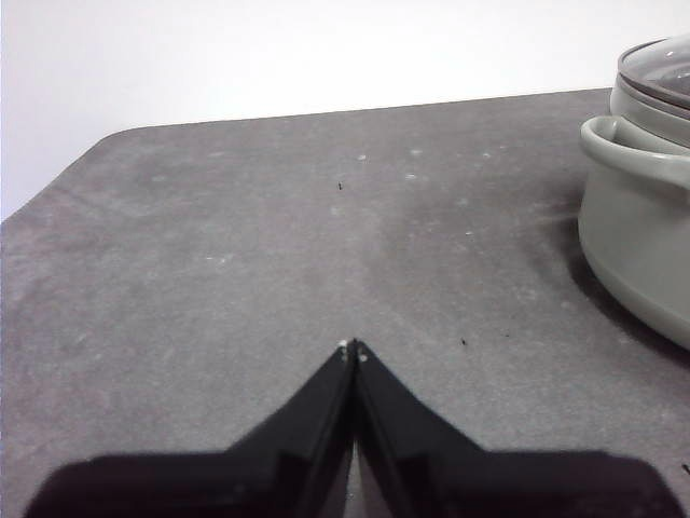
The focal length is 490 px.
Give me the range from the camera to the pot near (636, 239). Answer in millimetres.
270mm
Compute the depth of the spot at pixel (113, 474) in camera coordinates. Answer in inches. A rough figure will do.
2in
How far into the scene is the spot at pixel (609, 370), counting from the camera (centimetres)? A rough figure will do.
28cm
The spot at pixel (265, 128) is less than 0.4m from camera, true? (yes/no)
no
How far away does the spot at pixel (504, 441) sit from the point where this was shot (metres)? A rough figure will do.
0.25m
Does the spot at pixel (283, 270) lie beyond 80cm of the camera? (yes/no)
no
